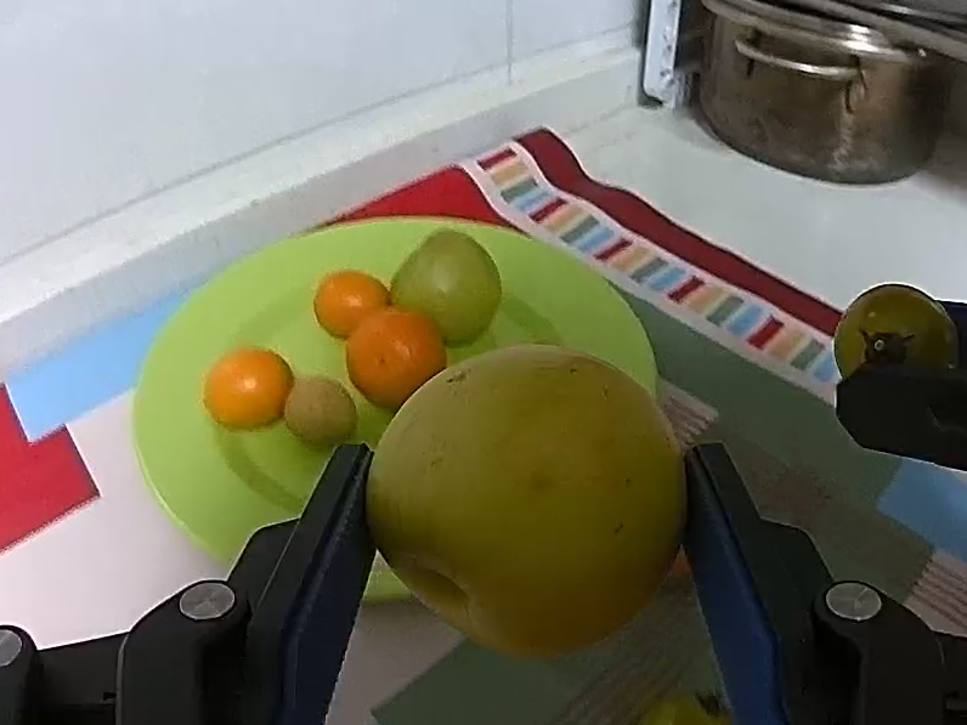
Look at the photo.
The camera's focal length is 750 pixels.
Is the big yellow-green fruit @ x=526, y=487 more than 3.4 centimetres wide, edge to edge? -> yes
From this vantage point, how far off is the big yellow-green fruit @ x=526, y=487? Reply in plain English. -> The big yellow-green fruit @ x=526, y=487 is at a depth of 9.4 centimetres.
